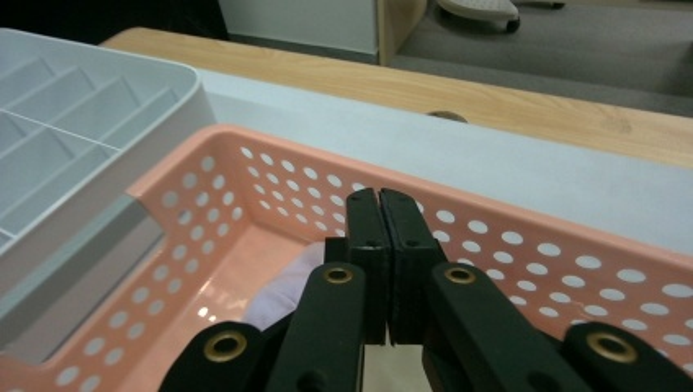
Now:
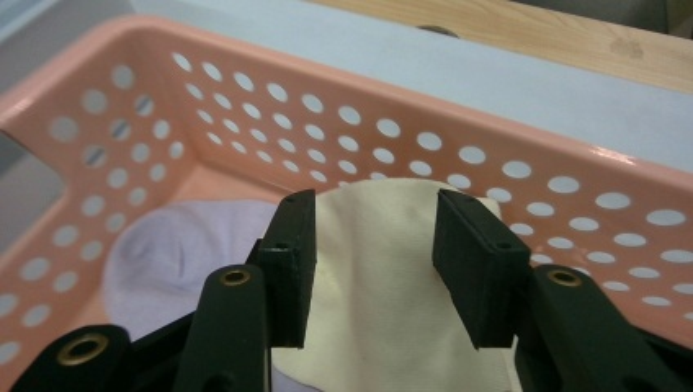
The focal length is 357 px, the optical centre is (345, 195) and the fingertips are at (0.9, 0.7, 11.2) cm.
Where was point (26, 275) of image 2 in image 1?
[134, 299]
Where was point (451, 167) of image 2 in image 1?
[464, 235]
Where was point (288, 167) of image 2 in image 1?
[319, 226]
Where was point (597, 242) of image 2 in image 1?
[588, 296]
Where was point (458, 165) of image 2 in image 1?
[469, 234]
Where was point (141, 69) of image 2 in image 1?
[219, 158]
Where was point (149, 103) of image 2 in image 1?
[222, 180]
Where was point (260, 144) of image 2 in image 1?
[299, 209]
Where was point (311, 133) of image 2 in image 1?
[335, 201]
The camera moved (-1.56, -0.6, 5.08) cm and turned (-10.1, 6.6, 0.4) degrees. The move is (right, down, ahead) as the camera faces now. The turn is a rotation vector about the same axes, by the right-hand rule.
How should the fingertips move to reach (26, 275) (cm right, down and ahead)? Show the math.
Same point in image 1: (134, 299)
Lens distortion: small
With the camera's turn undone = (134, 299) rotated by (10.1, -6.6, -0.4) degrees = (84, 240)
Parallax in x = 84 - 26 = 58 px
Pixels from centre = 84 - 345 = -261 px
Depth = (focal length · move right - pixels from centre · move ahead) / parallax = (357 · (-1.56) - (-261) · 5.08) / 58 = (-556.92 - (-1325.88)) / 58 = 768.96 / 58 = 13.3 cm
Right of the camera = (x - centre x) · depth / focal length = (26 - 345) · 13.3 / 357 = -11.9 cm
Down from the camera = (y - centre y) · depth / focal length = (275 - 195) · 13.3 / 357 = 3.0 cm
From the fingertips = (right, down, depth) - fingertips = (-11.9, 3.0, 13.3) - (0.9, 0.7, 11.2) = (-12.8, 2.3, 2.1) cm
Between the fingers? no
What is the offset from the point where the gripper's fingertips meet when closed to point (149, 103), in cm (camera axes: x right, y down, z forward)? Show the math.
Same point in image 1: (222, 180)
Lens distortion: small
With the camera's turn undone = (222, 180) rotated by (10.1, -6.6, -0.4) degrees = (170, 114)
Parallax in x = 170 - 149 = 21 px
Pixels from centre = 170 - 345 = -175 px
Depth = (focal length · move right - pixels from centre · move ahead) / parallax = (357 · (-1.56) - (-175) · 5.08) / 21 = (-556.92 - (-889)) / 21 = 332.08 / 21 = 15.8 cm
Right of the camera = (x - centre x) · depth / focal length = (149 - 345) · 15.8 / 357 = -8.7 cm
Down from the camera = (y - centre y) · depth / focal length = (103 - 195) · 15.8 / 357 = -4.1 cm
From the fingertips = (right, down, depth) - fingertips = (-8.7, -4.1, 15.8) - (0.9, 0.7, 11.2) = (-9.6, -4.8, 4.6) cm
Between the fingers? no
